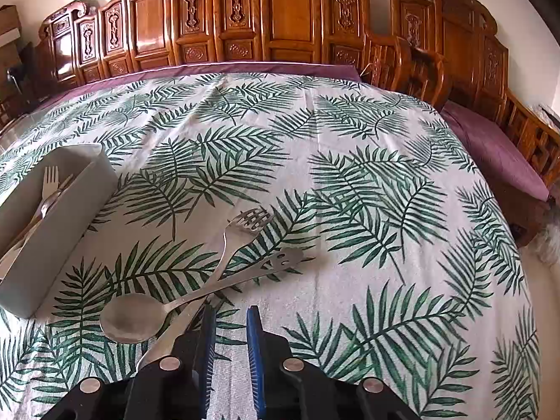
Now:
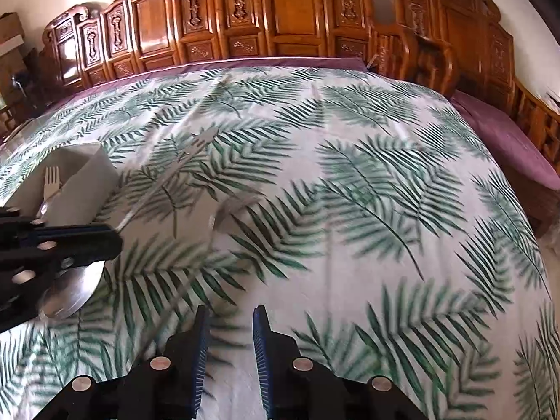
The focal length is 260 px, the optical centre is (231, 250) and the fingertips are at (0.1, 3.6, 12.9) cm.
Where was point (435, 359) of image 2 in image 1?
[415, 357]
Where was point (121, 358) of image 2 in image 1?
[124, 354]
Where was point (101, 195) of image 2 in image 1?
[101, 197]
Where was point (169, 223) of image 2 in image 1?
[168, 227]
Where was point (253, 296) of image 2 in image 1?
[247, 296]
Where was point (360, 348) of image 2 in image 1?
[346, 345]
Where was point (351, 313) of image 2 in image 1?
[338, 314]
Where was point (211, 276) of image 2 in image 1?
[208, 277]
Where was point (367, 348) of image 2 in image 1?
[352, 346]
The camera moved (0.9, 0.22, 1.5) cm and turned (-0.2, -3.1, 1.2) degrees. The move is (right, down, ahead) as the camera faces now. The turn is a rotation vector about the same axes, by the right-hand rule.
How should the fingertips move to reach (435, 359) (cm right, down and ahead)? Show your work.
Same point in image 1: (415, 357)
Lens distortion: too large to triangulate
Depth by eye: about 12.3 cm
Right of the camera: about 13.8 cm
Down from the camera: about 7.3 cm
From the fingertips = (right, down, depth) - fingertips = (13.8, 7.3, 12.3) - (0.1, 3.6, 12.9) = (13.7, 3.7, -0.6) cm
Would the fingertips close on that exact spot? no
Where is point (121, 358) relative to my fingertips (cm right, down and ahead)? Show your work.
Same point in image 1: (124, 354)
Lens distortion: too large to triangulate
Depth by eye: about 16.2 cm
Right of the camera: about -7.8 cm
Down from the camera: about 7.6 cm
From the fingertips = (right, down, depth) - fingertips = (-7.8, 7.6, 16.2) - (0.1, 3.6, 12.9) = (-7.9, 4.0, 3.3) cm
Would the fingertips close on that exact spot? no
